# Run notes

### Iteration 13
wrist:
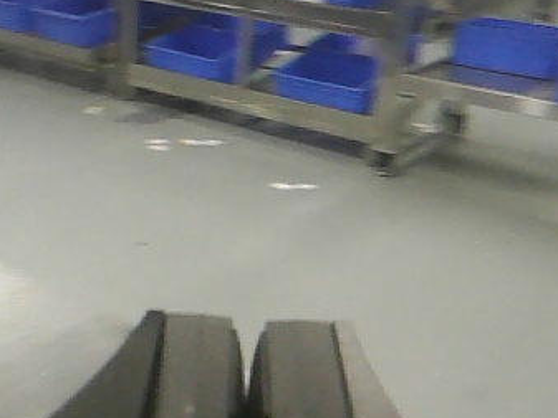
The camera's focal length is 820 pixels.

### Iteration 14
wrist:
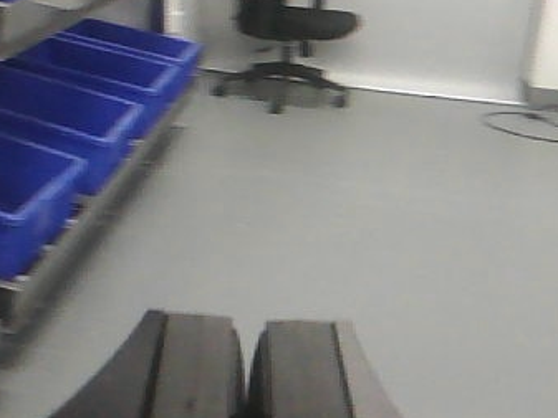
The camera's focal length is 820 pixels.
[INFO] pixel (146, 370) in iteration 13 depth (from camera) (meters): 0.1
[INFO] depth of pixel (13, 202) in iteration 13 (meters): 2.4
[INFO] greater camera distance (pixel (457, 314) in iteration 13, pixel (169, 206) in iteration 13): pixel (169, 206) in iteration 13
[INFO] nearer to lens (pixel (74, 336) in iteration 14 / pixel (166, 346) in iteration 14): pixel (166, 346) in iteration 14
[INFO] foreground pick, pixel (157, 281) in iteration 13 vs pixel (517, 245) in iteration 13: pixel (157, 281) in iteration 13
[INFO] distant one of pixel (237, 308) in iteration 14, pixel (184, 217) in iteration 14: pixel (184, 217) in iteration 14
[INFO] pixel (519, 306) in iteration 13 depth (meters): 2.1
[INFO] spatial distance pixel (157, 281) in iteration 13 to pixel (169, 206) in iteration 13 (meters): 0.5
